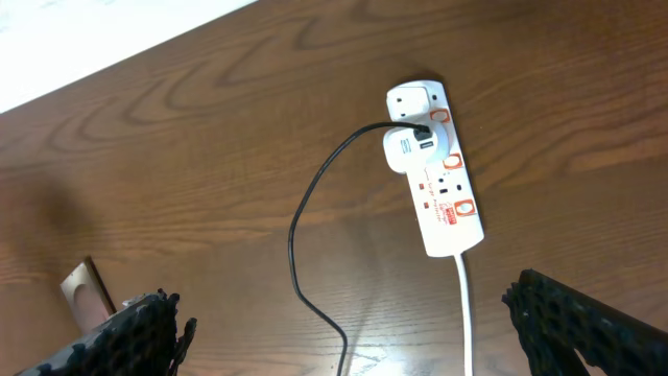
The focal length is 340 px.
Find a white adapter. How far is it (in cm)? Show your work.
Pixel: (425, 156)
Edges: (422, 234), (479, 217)
Apparent size = sqrt((479 - 422)**2 + (234 - 217)**2) = 59 px
Actual size ~ 6.6 cm
Distance from the camera = focal length * actual size / apparent size = 340 * 6.6 / 59 = 38.0 cm
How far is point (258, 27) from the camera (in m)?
0.51
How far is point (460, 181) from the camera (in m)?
0.38
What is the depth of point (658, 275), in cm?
34.1
